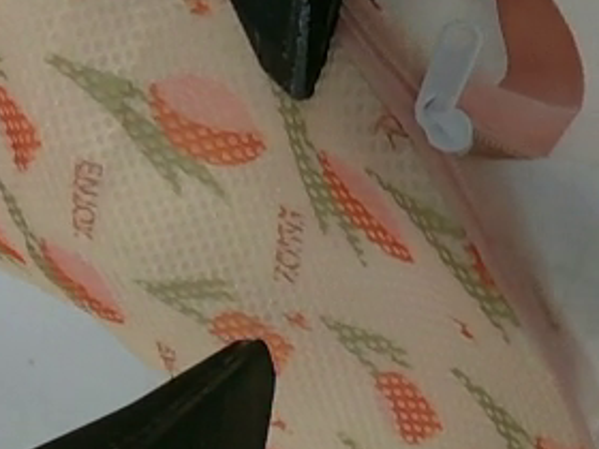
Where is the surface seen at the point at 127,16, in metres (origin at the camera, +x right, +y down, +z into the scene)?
(-0.038, -0.047, 0.202)

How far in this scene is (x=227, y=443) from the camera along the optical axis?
0.127 meters

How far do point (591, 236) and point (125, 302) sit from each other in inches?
5.11

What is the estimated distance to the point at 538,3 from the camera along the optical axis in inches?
8.38

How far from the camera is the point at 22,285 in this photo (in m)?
0.327

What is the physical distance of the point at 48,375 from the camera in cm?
34.0

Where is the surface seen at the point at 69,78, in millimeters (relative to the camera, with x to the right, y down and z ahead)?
(-54, -35, 215)

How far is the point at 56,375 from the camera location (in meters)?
0.338

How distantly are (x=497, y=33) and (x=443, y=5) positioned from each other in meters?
0.016

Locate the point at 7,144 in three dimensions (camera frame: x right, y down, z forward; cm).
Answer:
(-7.4, -2.1, 23.5)

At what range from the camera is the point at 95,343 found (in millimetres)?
324

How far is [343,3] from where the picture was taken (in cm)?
16.3

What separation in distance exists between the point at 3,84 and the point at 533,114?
0.443ft

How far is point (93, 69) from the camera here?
0.693 ft

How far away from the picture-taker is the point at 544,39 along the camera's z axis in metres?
0.216

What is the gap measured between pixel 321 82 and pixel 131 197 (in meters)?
0.065

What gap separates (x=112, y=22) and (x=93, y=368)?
0.537 feet
